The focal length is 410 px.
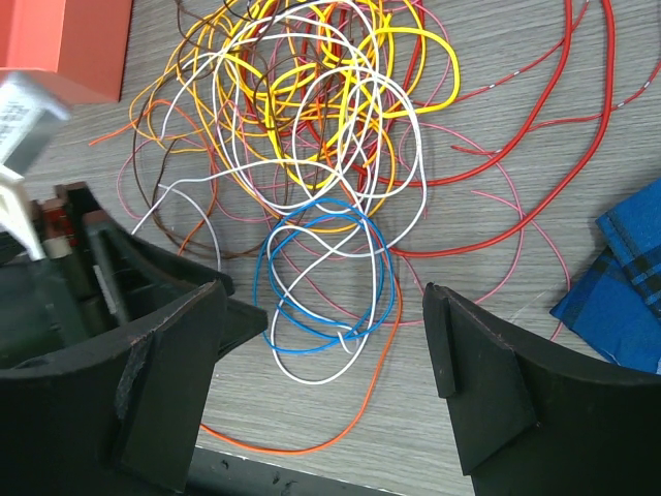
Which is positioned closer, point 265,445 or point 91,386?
point 91,386

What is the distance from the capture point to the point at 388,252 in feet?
0.840

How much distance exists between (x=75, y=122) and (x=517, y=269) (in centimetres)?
41.2

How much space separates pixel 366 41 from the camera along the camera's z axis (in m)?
0.252

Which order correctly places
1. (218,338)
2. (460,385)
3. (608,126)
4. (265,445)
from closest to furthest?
(460,385)
(218,338)
(608,126)
(265,445)

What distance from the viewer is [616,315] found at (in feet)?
0.644

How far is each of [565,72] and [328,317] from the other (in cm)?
20.5

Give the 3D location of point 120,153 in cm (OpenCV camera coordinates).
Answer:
(-19.2, -8.5, 36.3)

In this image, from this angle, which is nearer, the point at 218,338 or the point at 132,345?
the point at 132,345

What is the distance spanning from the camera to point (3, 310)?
0.176 m

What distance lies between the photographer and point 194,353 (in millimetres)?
118

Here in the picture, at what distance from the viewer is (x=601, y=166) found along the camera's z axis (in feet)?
0.715

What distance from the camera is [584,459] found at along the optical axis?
0.203 feet

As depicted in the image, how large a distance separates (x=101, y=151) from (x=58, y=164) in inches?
2.41

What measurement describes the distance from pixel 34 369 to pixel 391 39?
0.877ft

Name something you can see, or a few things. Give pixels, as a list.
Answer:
- cables (311, 124)

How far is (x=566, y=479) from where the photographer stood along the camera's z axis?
6.8 cm

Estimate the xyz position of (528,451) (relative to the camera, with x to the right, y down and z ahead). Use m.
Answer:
(0.037, 0.039, 0.076)
